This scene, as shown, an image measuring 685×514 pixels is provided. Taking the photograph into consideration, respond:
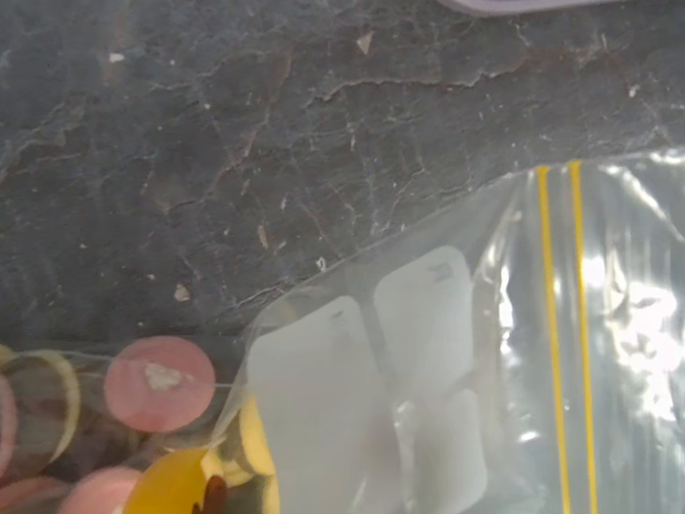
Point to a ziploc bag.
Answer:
(398,431)

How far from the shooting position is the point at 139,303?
16.4 cm

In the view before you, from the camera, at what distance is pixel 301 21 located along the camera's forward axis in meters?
0.170

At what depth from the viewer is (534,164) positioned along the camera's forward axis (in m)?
0.192

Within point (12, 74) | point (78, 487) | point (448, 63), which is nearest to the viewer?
point (78, 487)

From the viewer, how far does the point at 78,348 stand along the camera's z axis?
16.0 cm

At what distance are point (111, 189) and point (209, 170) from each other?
1.19 inches

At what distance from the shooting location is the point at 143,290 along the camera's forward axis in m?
0.164

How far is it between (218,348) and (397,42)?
0.355ft

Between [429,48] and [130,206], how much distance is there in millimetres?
106

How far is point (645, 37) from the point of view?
0.198 meters

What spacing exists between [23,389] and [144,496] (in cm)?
4.6

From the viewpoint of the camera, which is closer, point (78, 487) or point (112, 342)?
point (78, 487)

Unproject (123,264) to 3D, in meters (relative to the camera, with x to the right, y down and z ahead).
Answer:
(-0.069, 0.003, 0.162)

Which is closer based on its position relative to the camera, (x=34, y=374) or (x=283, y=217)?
(x=34, y=374)

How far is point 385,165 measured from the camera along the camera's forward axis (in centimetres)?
18.0

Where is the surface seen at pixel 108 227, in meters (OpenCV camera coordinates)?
(-0.072, -0.008, 0.160)

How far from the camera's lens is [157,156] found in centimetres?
16.2
